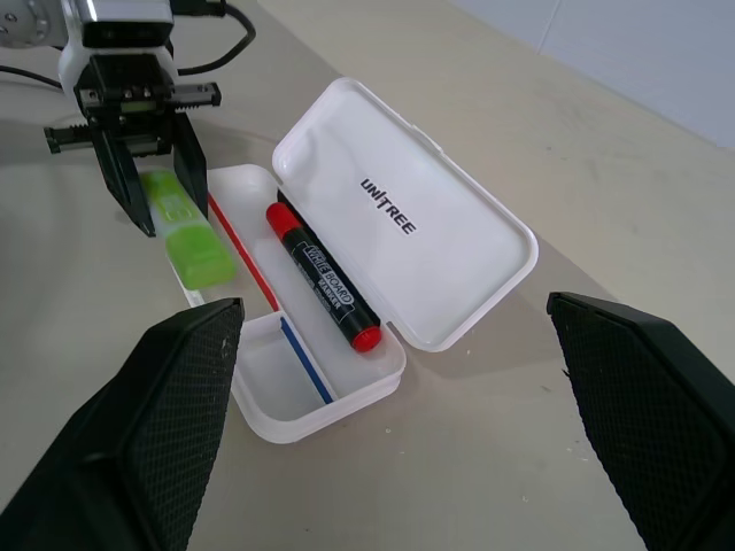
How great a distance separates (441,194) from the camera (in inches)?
10.03

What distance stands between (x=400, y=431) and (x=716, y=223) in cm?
40.6

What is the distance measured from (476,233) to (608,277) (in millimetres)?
174

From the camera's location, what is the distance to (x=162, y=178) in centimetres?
28.0

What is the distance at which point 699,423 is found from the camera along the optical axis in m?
0.059

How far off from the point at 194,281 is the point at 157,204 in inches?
2.27

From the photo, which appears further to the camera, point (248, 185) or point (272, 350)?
point (248, 185)

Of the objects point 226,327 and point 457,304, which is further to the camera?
point 457,304

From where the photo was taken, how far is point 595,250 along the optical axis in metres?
0.371

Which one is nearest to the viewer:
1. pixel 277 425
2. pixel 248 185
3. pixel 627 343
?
pixel 627 343

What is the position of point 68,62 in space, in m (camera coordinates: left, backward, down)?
(0.163, -0.248, -0.116)

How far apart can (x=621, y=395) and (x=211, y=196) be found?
28.1 cm

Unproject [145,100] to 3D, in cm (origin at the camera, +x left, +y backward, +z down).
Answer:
(12.2, -25.4, -9.7)

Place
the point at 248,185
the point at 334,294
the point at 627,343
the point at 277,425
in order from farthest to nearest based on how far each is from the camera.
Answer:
the point at 248,185
the point at 334,294
the point at 277,425
the point at 627,343

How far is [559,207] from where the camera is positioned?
16.04 inches

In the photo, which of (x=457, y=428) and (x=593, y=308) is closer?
(x=593, y=308)

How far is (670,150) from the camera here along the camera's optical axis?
528 millimetres

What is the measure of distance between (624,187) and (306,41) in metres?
0.391

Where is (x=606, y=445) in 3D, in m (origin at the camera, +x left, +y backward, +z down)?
(-0.043, -0.078, 0.030)

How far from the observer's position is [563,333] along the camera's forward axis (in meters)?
0.097

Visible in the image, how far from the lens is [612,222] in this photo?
0.406 meters

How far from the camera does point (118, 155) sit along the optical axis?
256 mm

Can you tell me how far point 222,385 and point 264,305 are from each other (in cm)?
17.7
